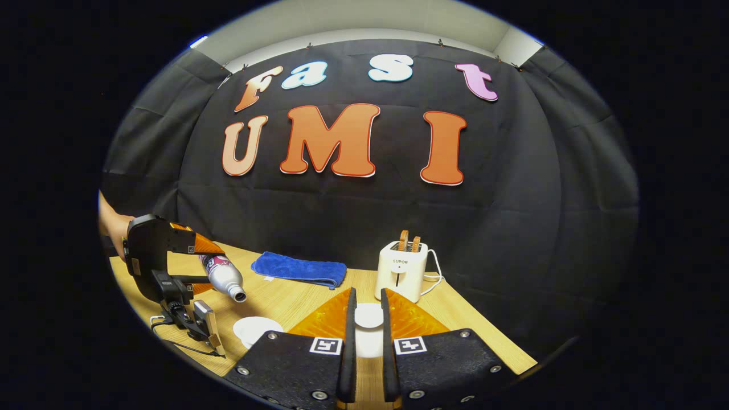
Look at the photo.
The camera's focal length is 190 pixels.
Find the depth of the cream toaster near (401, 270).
The z-distance from the camera to the cream toaster near (401, 270) is 40.0 centimeters.
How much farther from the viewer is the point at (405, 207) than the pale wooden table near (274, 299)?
The depth of the point at (405, 207) minus the depth of the pale wooden table near (274, 299) comes out to 20.9 centimeters.
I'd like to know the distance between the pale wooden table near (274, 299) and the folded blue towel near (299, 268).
Measured in 3D, the distance from the pale wooden table near (274, 299) to the folded blue towel near (299, 268) is 19.7 centimeters.
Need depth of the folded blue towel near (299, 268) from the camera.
From the viewpoint of this photo, the folded blue towel near (299, 268) is 58.1 centimeters away.
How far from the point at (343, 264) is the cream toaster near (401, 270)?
The 3D distance between the cream toaster near (401, 270) and the point at (343, 264) comes to 32.2 centimeters.
